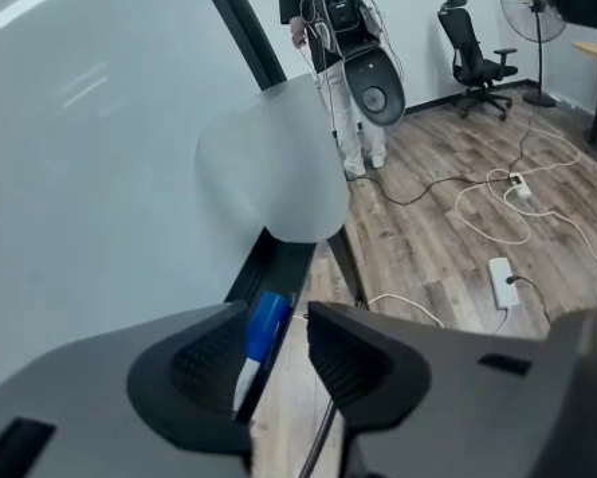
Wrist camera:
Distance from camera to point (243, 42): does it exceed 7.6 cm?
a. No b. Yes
b
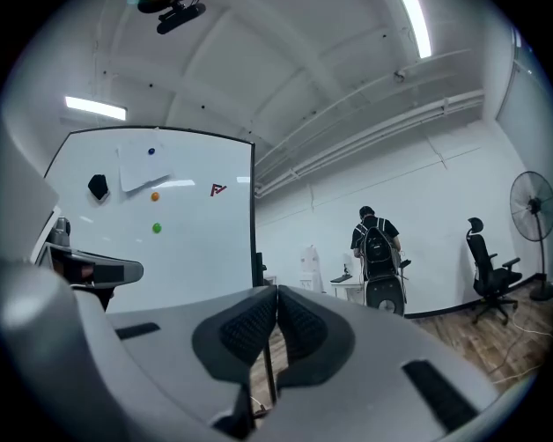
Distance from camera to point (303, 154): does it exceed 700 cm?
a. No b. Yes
a
